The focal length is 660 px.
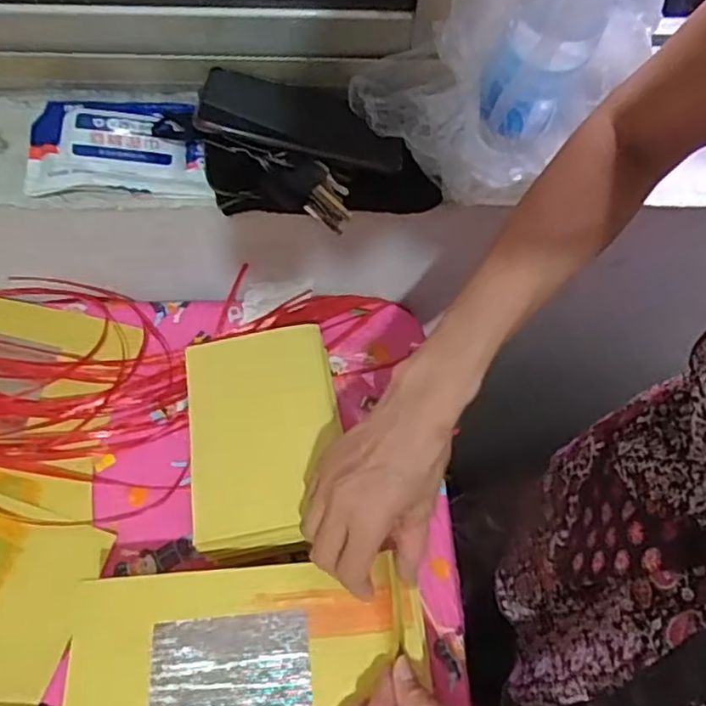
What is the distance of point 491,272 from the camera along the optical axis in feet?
1.367

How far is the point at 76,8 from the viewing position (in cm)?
50.2

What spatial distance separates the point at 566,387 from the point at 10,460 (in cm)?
69.9

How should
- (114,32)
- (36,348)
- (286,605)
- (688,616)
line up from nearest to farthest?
(688,616)
(286,605)
(114,32)
(36,348)

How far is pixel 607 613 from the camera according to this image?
0.445m

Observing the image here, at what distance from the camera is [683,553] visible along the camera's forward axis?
1.248 ft

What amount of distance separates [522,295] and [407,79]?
0.243m

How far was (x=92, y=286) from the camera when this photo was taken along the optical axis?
2.131 ft

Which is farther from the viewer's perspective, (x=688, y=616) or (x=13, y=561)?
(x=13, y=561)

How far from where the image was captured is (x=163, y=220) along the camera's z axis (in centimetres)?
55.9

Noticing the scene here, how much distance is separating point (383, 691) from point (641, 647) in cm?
15.5

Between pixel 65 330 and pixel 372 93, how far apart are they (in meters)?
0.367

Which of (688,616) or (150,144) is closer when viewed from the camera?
(688,616)

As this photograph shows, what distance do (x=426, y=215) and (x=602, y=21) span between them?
0.650ft

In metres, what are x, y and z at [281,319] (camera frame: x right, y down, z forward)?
(-0.069, -0.034, 0.632)

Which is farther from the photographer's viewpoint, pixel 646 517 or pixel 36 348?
pixel 36 348

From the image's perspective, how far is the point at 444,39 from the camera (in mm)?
510

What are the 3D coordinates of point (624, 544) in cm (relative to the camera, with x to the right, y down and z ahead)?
(16.7, 11.7, 42.1)

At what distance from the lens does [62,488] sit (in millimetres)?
561

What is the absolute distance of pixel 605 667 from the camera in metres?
0.431

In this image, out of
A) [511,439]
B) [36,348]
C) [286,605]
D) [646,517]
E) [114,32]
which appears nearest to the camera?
[646,517]

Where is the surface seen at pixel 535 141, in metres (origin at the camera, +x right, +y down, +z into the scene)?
(0.140, -0.163, 0.500)

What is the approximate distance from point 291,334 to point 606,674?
1.078 ft
